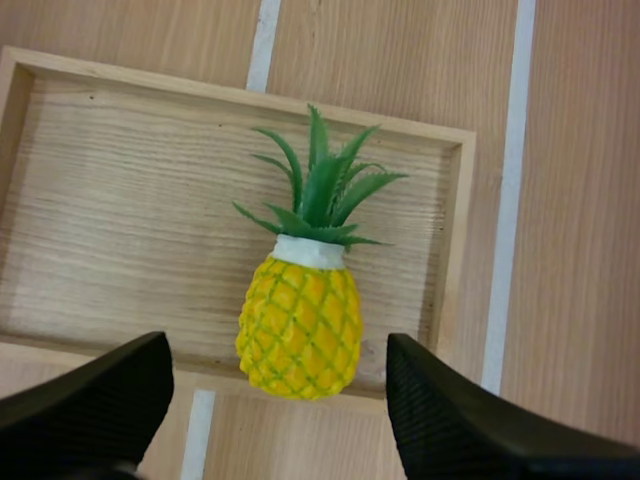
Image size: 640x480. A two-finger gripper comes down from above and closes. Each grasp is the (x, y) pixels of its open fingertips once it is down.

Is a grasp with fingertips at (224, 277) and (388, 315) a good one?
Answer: Yes

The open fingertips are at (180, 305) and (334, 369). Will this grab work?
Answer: No

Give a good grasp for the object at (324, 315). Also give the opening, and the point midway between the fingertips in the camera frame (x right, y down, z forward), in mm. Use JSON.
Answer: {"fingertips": [[222, 307], [394, 253]], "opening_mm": 90, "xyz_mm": [-6, 18, 193]}

